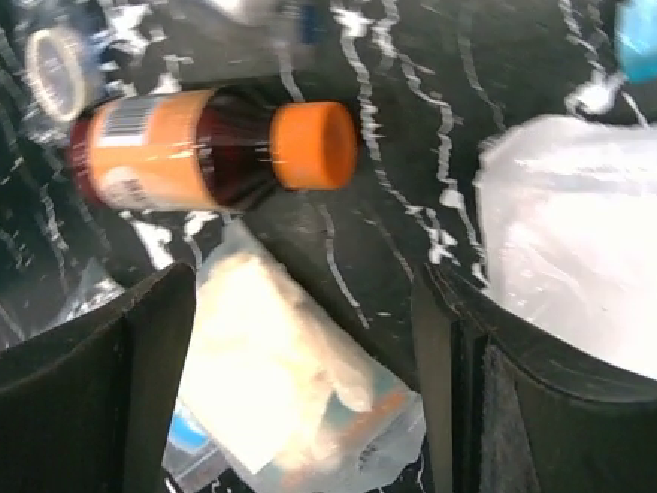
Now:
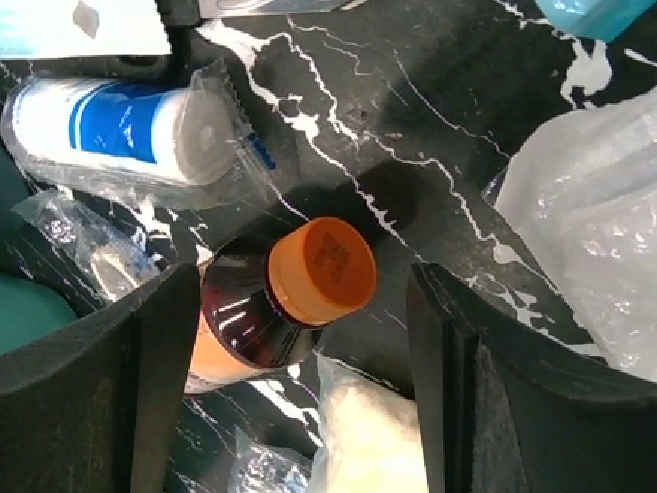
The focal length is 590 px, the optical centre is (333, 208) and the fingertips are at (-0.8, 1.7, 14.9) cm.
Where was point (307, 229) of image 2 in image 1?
[327, 106]
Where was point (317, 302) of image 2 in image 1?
[311, 169]
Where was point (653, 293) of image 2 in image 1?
[554, 268]
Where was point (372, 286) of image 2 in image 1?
[348, 178]
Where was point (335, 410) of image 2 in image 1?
[228, 271]
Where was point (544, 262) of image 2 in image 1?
[488, 218]
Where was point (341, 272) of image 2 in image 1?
[334, 154]
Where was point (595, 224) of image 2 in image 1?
[538, 205]
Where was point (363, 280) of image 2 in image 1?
[343, 169]
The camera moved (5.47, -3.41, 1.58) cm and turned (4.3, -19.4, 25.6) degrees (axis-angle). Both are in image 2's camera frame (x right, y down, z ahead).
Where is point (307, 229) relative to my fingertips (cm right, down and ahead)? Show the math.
In image 1: (327, 106)
Lens distortion: small
Corrected for the turn = (327, 106) rotated by (-4.3, 19.4, -25.6) degrees = (490, 114)
Parallax in x = 490 - 307 = 183 px
Pixels from centre = 490 - 333 = 157 px
Depth = (focal length × move right - pixels from centre × move ahead) / parallax = (590 × 5.47 - 157 × 1.58) / 183 = (3227.3 - 248.06) / 183 = 2979.24 / 183 = 16.3 cm
Right of the camera = (x - centre x) × depth / focal length = (307 - 333) × 16.3 / 590 = -0.7 cm
Down from the camera = (y - centre y) × depth / focal length = (229 - 208) × 16.3 / 590 = 0.6 cm
From the fingertips = (right, down, depth) - fingertips = (-0.7, 0.6, 16.3) - (-0.8, 1.7, 14.9) = (0.1, -1.1, 1.4) cm
If I closed now, would that point be between the fingertips? no
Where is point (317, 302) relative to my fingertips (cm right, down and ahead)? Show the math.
In image 1: (311, 169)
Lens distortion: small
Corrected for the turn = (311, 169) rotated by (-4.3, 19.4, -25.6) degrees = (504, 180)
Parallax in x = 504 - 317 = 187 px
Pixels from centre = 504 - 333 = 171 px
Depth = (focal length × move right - pixels from centre × move ahead) / parallax = (590 × 5.47 - 171 × 1.58) / 187 = (3227.3 - 270.18) / 187 = 2957.12 / 187 = 15.8 cm
Right of the camera = (x - centre x) × depth / focal length = (317 - 333) × 15.8 / 590 = -0.4 cm
Down from the camera = (y - centre y) × depth / focal length = (302 - 208) × 15.8 / 590 = 2.5 cm
From the fingertips = (right, down, depth) - fingertips = (-0.4, 2.5, 15.8) - (-0.8, 1.7, 14.9) = (0.4, 0.8, 0.9) cm
If I closed now, would that point be between the fingertips? maybe
